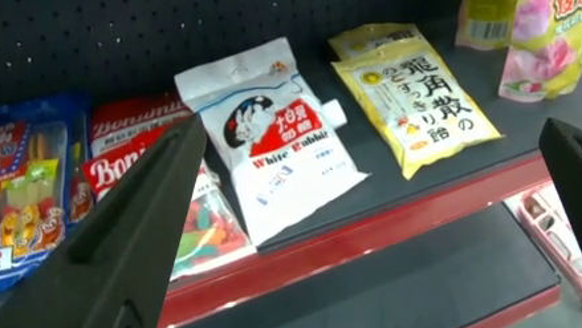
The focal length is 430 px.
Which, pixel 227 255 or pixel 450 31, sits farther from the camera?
pixel 450 31

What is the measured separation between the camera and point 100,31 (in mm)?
514

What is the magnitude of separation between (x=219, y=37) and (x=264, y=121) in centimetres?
16.2

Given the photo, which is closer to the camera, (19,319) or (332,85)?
(19,319)

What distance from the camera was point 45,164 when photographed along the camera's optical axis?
0.476 metres

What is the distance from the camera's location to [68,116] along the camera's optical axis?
53.1 centimetres

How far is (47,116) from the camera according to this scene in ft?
1.725

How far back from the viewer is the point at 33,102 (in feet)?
1.761

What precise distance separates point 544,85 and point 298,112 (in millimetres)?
305

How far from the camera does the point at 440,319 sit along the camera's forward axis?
0.739 meters

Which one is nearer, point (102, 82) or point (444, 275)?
point (102, 82)

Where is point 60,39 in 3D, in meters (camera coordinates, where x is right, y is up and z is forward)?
(-0.253, 0.139, 0.506)

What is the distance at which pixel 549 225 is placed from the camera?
32.23 inches

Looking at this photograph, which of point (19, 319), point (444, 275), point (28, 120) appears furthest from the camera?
point (444, 275)

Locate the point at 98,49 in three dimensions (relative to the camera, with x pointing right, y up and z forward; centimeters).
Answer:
(-22.2, 13.4, 53.0)

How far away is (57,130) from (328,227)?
1.051 ft

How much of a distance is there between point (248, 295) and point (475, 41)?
0.453 m

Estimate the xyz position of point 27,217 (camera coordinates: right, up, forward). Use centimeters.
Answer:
(-24.3, -4.9, 43.5)

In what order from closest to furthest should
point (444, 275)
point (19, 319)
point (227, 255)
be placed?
point (19, 319) → point (227, 255) → point (444, 275)

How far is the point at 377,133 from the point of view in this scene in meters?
0.495

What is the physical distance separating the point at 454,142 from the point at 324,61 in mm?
218

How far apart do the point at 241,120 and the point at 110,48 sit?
193 mm

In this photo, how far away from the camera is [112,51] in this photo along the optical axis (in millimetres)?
536
